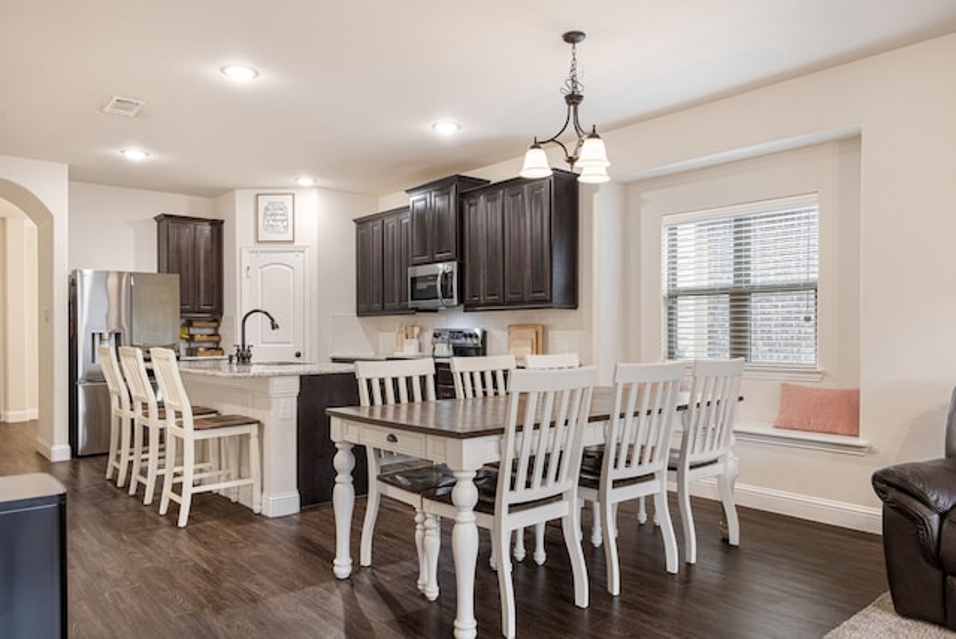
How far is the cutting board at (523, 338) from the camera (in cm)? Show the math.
Opposite edges: (507, 340), (545, 340)
Physical size ≈ 32.0 cm
Apparent size = 545 − 507 = 38 px
Focal length ≈ 670 px
Depth = focal length × physical size / apparent size = 670 × 32.0 / 38 = 564.2 cm
